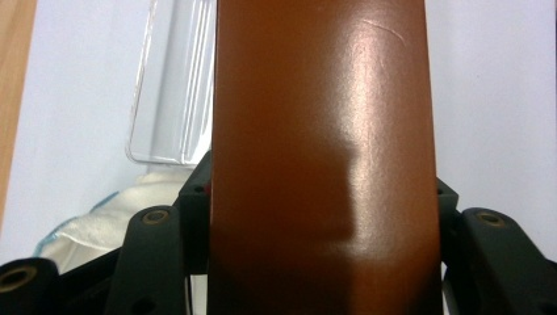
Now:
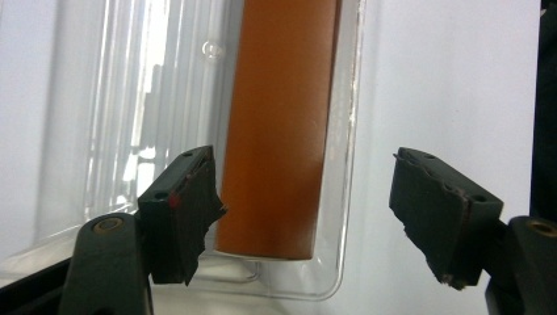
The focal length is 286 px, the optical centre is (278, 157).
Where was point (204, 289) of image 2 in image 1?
hidden
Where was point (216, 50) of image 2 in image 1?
hidden
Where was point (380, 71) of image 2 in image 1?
hidden
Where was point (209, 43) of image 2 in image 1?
hidden
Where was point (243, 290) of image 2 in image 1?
hidden
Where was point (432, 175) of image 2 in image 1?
on the gripper
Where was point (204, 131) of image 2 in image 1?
hidden
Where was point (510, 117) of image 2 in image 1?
[532, 79]
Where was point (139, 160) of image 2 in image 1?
hidden
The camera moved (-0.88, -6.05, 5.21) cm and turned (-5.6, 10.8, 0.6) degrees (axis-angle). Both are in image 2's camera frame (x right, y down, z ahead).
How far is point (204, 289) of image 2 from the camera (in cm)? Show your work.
Same point in image 1: hidden, so can't triangulate
Depth ≈ 19.5 cm
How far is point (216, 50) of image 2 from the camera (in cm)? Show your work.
Same point in image 1: hidden, so can't triangulate
Depth ≈ 19.7 cm
